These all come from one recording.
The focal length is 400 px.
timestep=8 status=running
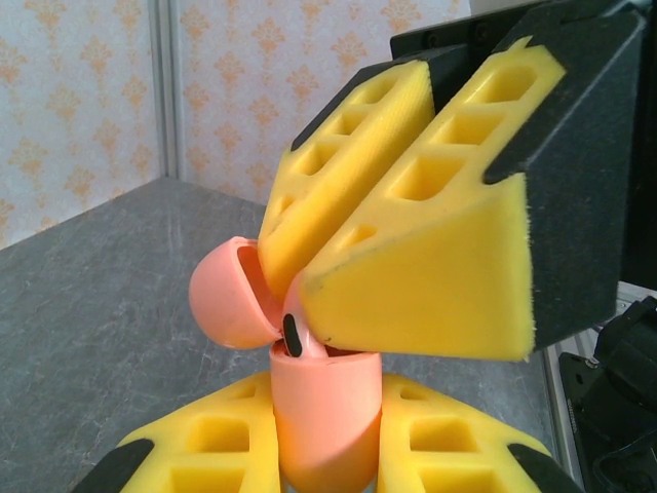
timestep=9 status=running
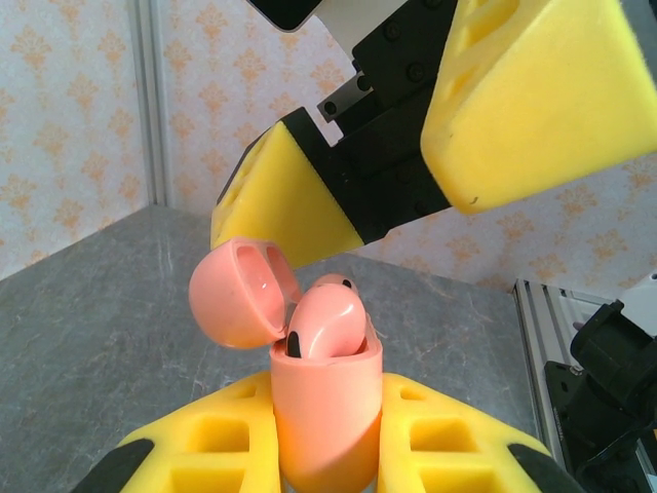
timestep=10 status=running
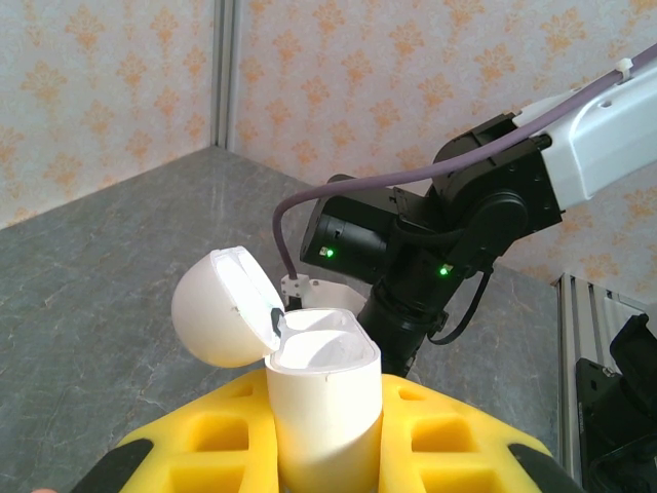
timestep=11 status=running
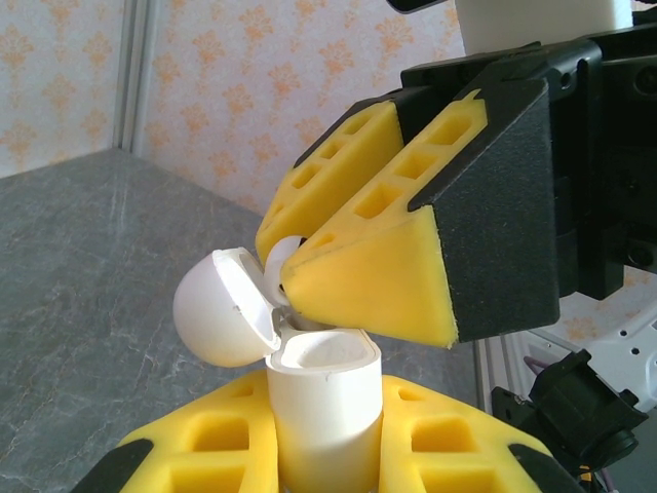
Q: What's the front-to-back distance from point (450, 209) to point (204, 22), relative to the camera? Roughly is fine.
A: 58 cm.
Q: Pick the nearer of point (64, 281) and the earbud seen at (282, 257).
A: The earbud seen at (282, 257).
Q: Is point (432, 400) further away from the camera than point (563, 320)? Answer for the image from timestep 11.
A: No.
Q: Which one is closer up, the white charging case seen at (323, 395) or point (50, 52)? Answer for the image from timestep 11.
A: The white charging case seen at (323, 395).
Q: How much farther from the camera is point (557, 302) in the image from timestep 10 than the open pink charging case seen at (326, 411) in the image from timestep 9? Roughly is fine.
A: 57 cm.
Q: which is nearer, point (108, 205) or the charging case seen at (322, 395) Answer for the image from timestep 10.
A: The charging case seen at (322, 395).
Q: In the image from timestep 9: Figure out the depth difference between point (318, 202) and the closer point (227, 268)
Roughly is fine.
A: 8 cm.
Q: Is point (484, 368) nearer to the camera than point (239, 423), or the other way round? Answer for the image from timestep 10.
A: Point (239, 423).
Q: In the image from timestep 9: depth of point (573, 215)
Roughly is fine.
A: 63 cm.
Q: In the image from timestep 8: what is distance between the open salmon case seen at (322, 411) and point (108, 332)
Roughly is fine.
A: 45 cm.
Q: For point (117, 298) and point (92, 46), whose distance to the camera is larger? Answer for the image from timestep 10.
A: Point (92, 46).
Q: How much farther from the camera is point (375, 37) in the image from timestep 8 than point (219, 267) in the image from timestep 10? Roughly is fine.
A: 55 cm.
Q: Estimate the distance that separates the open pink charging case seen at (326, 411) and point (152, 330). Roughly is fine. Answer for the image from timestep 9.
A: 49 cm.
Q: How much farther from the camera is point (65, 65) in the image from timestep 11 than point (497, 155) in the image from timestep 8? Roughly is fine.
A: 54 cm.
